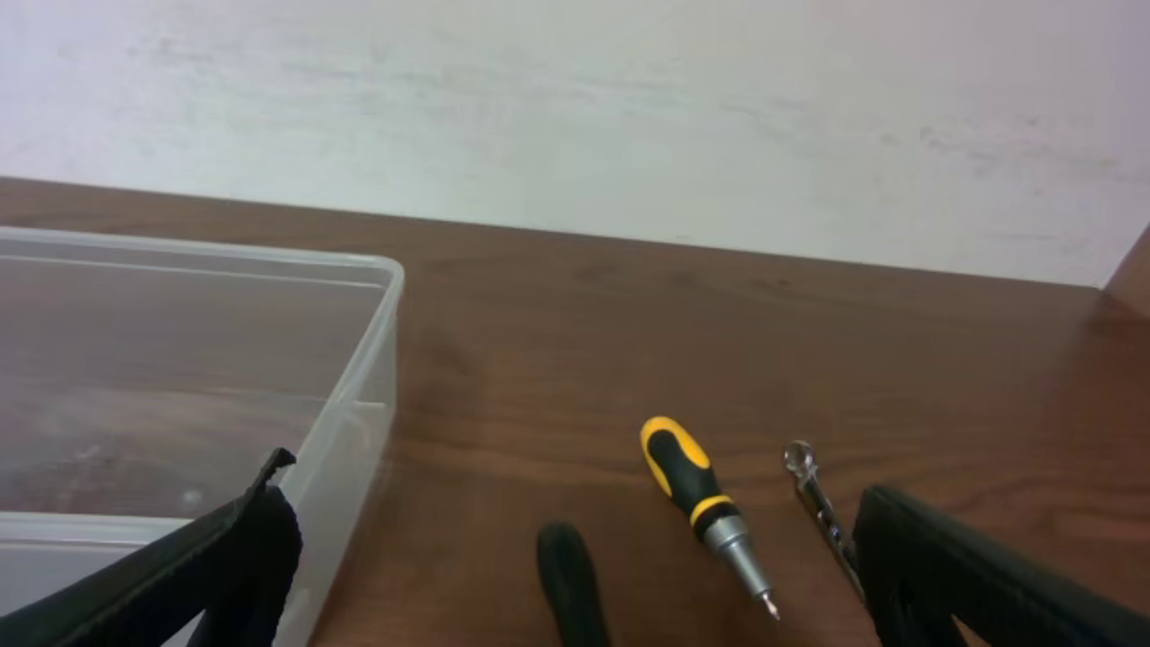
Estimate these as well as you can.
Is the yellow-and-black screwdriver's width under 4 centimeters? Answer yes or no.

yes

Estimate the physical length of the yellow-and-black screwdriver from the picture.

~10.5 centimeters

